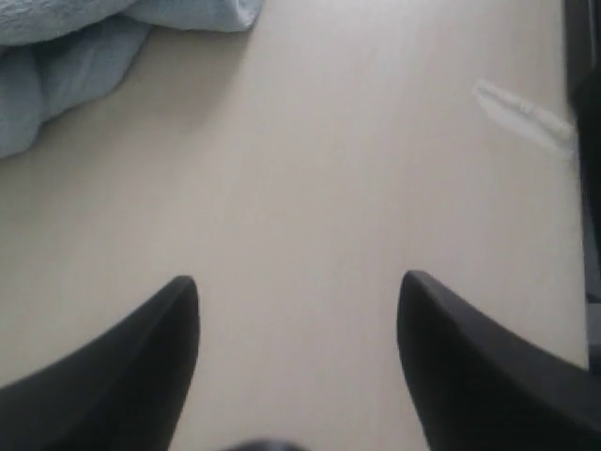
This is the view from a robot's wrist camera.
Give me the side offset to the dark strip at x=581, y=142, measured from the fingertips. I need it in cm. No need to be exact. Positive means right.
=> 15
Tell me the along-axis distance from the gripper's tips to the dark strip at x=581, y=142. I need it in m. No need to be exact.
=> 0.14
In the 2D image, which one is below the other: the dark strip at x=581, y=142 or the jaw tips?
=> the jaw tips
